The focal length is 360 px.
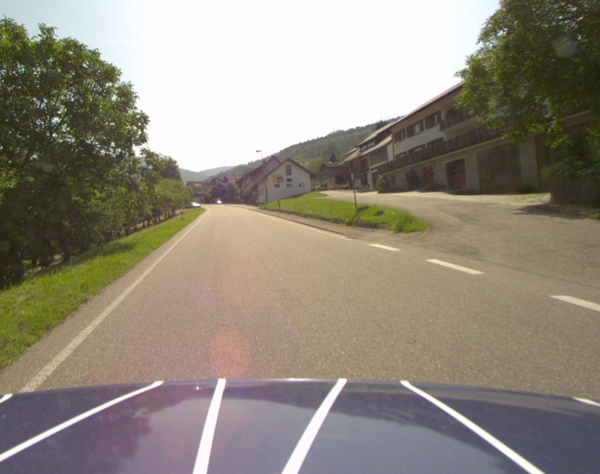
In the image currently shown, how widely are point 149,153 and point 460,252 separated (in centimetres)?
1029

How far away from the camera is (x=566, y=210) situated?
15.2 m

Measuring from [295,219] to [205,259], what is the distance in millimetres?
17676

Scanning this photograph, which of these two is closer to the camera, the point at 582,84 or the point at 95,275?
the point at 95,275

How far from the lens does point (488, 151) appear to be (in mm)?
31022

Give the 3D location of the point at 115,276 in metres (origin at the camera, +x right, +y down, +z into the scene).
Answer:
(-4.11, 0.91, 7.34)

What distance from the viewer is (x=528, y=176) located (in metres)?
27.8

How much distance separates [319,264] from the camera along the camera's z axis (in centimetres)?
916

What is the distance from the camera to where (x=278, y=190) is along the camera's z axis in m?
70.9

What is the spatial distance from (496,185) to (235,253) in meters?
26.0

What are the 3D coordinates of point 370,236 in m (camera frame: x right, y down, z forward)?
(2.48, -0.07, 14.65)

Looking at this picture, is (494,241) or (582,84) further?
(582,84)

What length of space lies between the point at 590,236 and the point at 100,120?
1499cm

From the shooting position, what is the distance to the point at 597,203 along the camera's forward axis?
49.0ft

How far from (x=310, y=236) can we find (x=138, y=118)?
340 inches

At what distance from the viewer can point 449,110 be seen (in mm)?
37304

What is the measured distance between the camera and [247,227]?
20.8 metres

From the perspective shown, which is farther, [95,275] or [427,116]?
[427,116]

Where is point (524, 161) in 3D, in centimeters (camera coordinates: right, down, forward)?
(1474, -535, 2791)

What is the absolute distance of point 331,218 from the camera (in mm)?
21606

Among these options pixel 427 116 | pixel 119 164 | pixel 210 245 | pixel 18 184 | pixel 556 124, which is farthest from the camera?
pixel 427 116

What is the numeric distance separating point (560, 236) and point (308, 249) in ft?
21.3

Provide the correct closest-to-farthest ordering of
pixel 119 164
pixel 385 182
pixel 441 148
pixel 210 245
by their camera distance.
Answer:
pixel 119 164 < pixel 210 245 < pixel 441 148 < pixel 385 182
